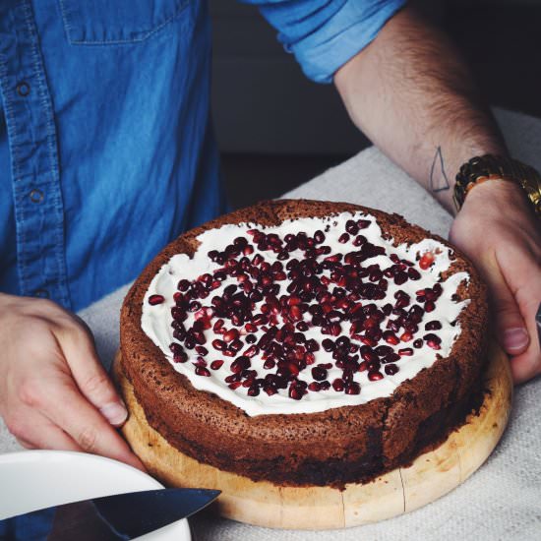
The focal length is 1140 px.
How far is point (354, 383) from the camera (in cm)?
70.3
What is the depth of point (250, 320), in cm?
75.7
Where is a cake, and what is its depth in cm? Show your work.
Pixel: (307, 341)
Edge pixels: (121, 347), (484, 338)
Size in pixels = sqrt((484 - 121)^2 + (347 - 338)^2) = 363 px
True size: about 23.5 cm
Distance from the camera = focal length * true size / size in pixels = 1140 * 23.5 / 363 = 73.8 cm
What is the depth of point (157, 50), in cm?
92.7
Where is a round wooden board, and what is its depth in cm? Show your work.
Pixel: (326, 498)
Edge pixels: (160, 480), (491, 450)
Size in pixels = sqrt((491 - 160)^2 + (480 - 450)^2) = 332 px
True size: about 20.4 cm
Distance from the camera = focal length * true size / size in pixels = 1140 * 20.4 / 332 = 70.0 cm
